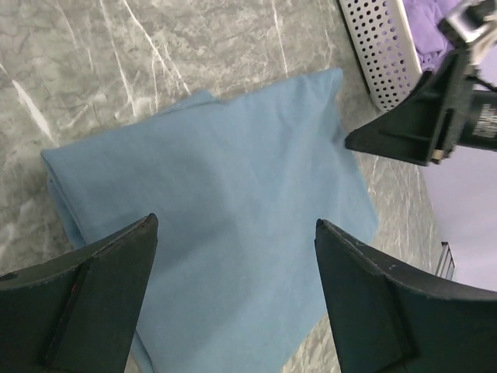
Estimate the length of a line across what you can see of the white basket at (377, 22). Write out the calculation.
Actual size ≈ 8.1 cm
Edges: (358, 57), (412, 38)
Size in pixels = √((412 - 358)² + (57 - 38)²) = 57 px
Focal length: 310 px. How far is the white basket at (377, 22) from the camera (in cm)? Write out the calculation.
Distance = focal length · actual size / size in pixels = 310 · 8.1 / 57 = 44.1 cm
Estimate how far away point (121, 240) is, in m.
0.111
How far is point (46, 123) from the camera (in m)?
0.174
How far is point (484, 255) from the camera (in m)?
0.705
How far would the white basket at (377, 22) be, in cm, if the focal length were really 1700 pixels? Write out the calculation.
Distance = focal length · actual size / size in pixels = 1700 · 8.1 / 57 = 241.6 cm
